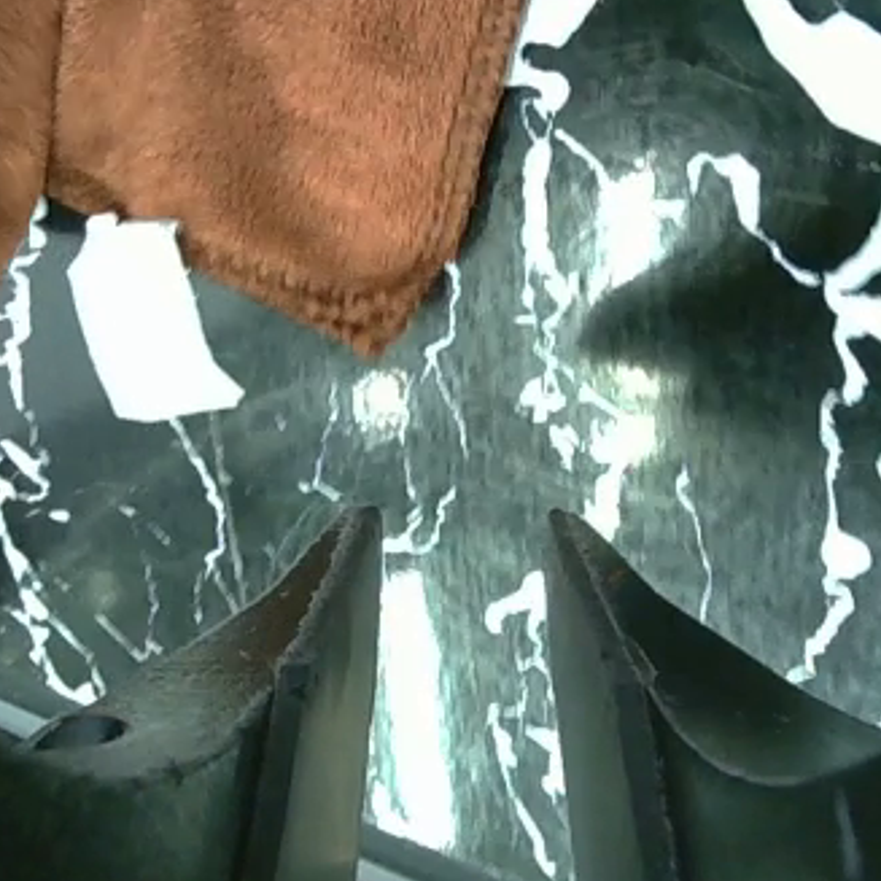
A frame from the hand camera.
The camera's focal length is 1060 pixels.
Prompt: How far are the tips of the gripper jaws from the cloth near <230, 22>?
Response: Looks like 86 millimetres.

